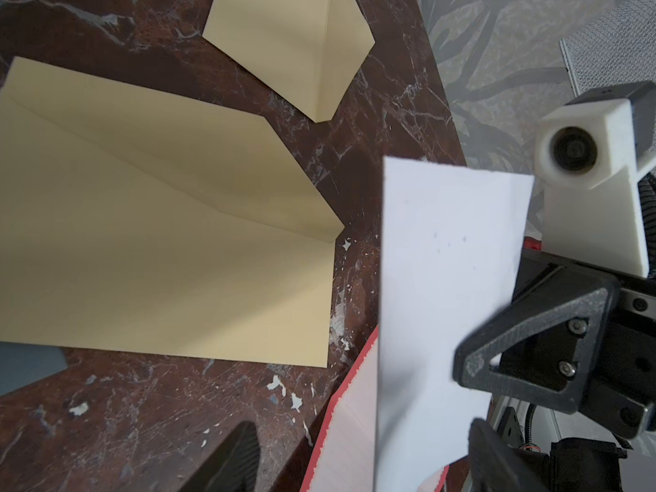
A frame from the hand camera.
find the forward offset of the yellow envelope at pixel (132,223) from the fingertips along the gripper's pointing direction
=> 11 cm
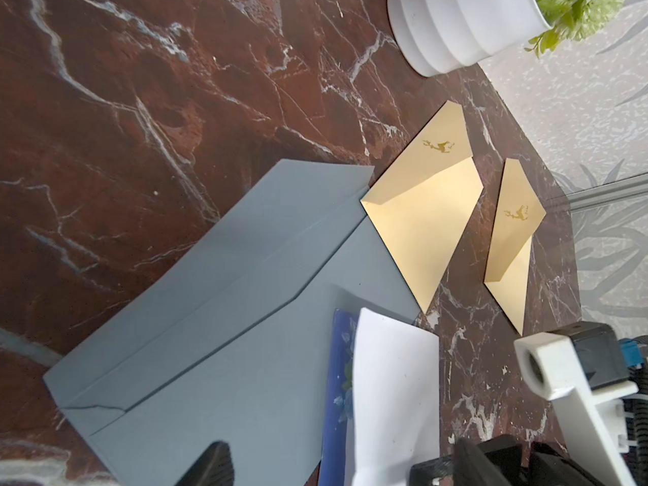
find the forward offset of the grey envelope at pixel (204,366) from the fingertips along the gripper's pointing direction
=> 6 cm
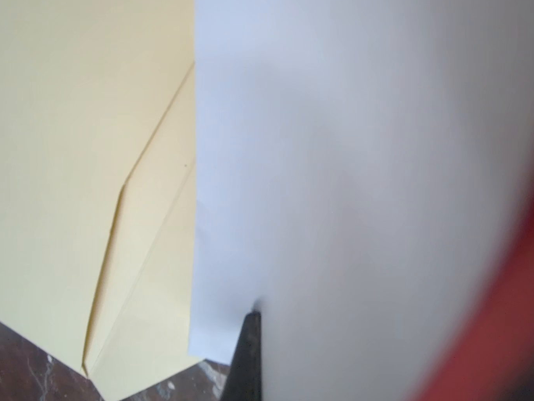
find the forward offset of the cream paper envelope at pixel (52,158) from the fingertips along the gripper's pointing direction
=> 4 cm
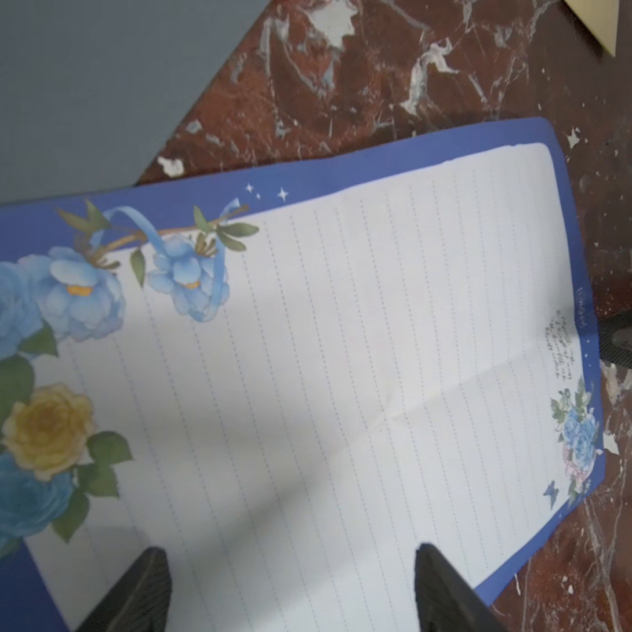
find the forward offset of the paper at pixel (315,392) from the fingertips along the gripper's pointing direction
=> 4 cm
